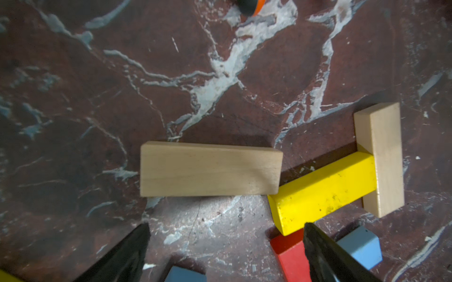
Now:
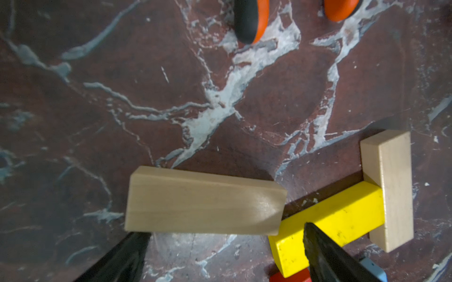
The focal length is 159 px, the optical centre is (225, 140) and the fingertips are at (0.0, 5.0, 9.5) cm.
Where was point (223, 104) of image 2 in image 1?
[227, 73]
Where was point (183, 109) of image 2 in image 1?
[191, 77]
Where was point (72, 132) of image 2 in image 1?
[93, 95]
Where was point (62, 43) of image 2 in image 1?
[85, 13]
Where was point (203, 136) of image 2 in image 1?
[209, 103]
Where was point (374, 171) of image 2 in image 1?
[366, 140]
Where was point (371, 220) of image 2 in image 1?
[364, 185]
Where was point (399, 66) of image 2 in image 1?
[390, 43]
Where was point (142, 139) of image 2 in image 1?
[155, 104]
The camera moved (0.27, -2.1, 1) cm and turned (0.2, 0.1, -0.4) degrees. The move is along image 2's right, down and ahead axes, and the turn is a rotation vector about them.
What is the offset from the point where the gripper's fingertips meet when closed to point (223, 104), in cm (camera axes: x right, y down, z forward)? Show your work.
Match in image 1: (227, 73)
Lens distortion: small
Corrected for the turn = (227, 73) rotated by (-0.2, -0.1, 0.4) degrees = (227, 74)
Parallax in y = 74 − 104 = -30 px
Pixels from centre = 74 − 140 = -66 px
Depth = (focal length × move down − pixels from centre × move ahead) ÷ parallax = (159 × (-2.1) − (-66) × 1) ÷ (-30) = (-333.9 − (-66)) ÷ (-30) = -267.9 ÷ (-30) = 8.9 cm
Right of the camera = (x − centre x) × depth ÷ focal length = (223 − 225) × 8.9 ÷ 159 = -0.1 cm
Down from the camera = (y − centre y) × depth ÷ focal length = (104 − 140) × 8.9 ÷ 159 = -2.0 cm
Offset = (right, down, depth) − fingertips = (-0.1, -2.0, 8.9) − (0.0, 5.0, 9.5) = (-0.1, -7.0, -0.6) cm
Between the fingers? no
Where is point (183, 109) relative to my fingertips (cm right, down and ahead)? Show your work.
Match in image 1: (191, 77)
Lens distortion: small, but non-square pixels can throw off triangulation
Depth by eye ≈ 9.2 cm
Right of the camera = (x − centre x) × depth ÷ focal length = (183 − 225) × 9.2 ÷ 159 = -2.4 cm
Down from the camera = (y − centre y) × depth ÷ focal length = (109 − 140) × 9.2 ÷ 159 = -1.8 cm
Offset = (right, down, depth) − fingertips = (-2.4, -1.8, 9.2) − (0.0, 5.0, 9.5) = (-2.4, -6.8, -0.3) cm
Between the fingers? no
